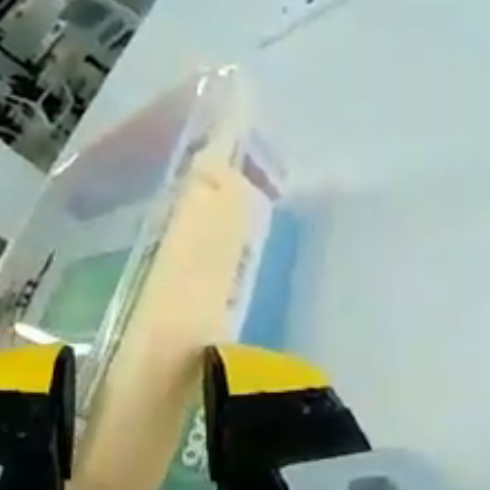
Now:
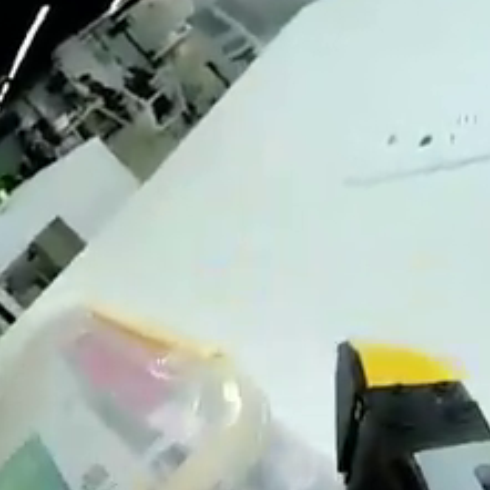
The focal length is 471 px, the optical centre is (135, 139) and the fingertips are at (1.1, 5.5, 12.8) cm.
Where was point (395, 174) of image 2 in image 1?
[293, 27]
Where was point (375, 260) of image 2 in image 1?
[294, 80]
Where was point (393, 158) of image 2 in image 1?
[288, 20]
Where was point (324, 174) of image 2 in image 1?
[239, 49]
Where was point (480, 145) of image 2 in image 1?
out of view
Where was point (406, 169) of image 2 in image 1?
[301, 21]
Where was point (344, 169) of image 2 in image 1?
[255, 40]
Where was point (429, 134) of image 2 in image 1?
out of view
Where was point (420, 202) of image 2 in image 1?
[317, 34]
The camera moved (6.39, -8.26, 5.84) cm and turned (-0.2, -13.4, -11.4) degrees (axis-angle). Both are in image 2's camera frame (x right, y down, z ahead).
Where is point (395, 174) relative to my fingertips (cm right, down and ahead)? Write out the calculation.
Same point in image 1: (293, 27)
Lens distortion: too large to triangulate
Estimated depth ≈ 27.4 cm
Right of the camera ≈ 17.0 cm
Down from the camera ≈ 2.3 cm
From the fingertips = (right, down, depth) − fingertips = (17.0, 2.3, 27.4) − (1.1, 5.5, 12.8) = (15.9, -3.2, 14.6) cm
Between the fingers? no
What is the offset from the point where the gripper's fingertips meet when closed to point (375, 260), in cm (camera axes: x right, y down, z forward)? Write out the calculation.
Same point in image 1: (294, 80)
Lens distortion: too large to triangulate
Estimated depth ≈ 22.9 cm
Right of the camera ≈ 13.2 cm
Down from the camera ≈ 6.7 cm
From the fingertips = (right, down, depth) − fingertips = (13.2, 6.7, 22.9) − (1.1, 5.5, 12.8) = (12.1, 1.2, 10.1) cm
Between the fingers? no
